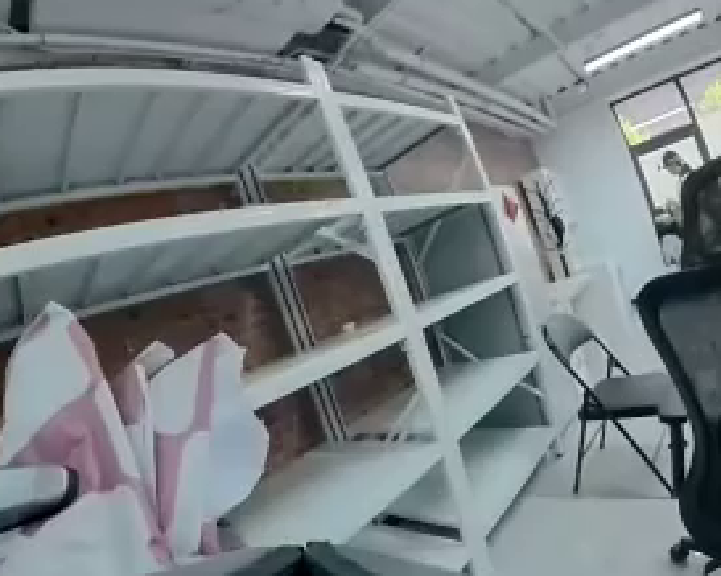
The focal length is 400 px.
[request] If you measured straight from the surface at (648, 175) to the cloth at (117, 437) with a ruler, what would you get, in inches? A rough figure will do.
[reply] Straight line: 234 inches.
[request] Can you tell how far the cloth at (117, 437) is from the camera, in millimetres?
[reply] About 197 millimetres from the camera.
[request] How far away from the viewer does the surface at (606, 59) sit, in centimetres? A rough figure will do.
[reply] It's roughly 327 centimetres from the lens.
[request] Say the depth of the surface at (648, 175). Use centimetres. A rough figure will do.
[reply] About 455 centimetres from the camera.
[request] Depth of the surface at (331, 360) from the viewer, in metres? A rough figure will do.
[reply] About 1.02 metres from the camera.
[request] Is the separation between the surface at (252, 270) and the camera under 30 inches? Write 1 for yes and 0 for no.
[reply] 0
